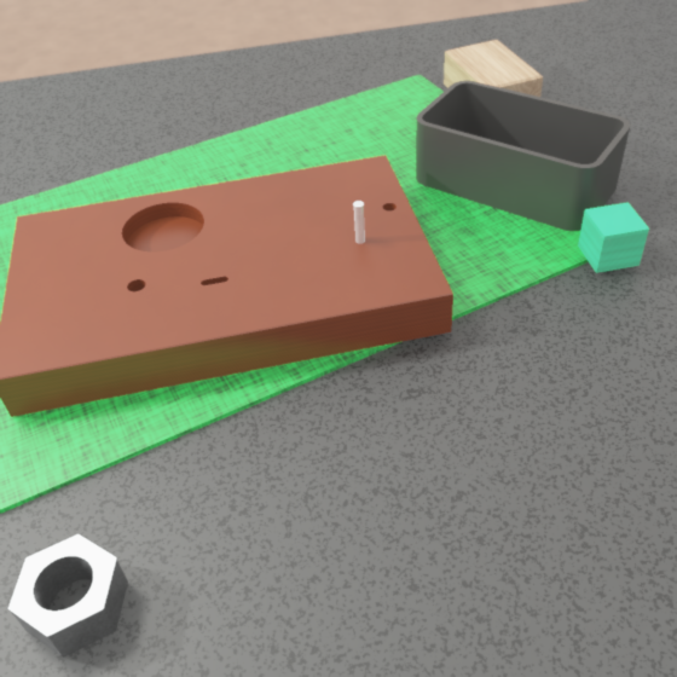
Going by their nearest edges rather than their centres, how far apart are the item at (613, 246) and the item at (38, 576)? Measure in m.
0.257

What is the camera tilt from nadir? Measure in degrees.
46

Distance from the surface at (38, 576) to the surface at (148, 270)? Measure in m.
0.153

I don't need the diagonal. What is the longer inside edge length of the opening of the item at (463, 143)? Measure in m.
0.098

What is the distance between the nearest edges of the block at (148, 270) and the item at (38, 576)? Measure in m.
0.078

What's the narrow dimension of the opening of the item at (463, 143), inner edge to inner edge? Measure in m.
0.051

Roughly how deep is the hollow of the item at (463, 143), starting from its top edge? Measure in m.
0.035

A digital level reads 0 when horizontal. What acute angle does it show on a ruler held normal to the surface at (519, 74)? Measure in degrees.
88

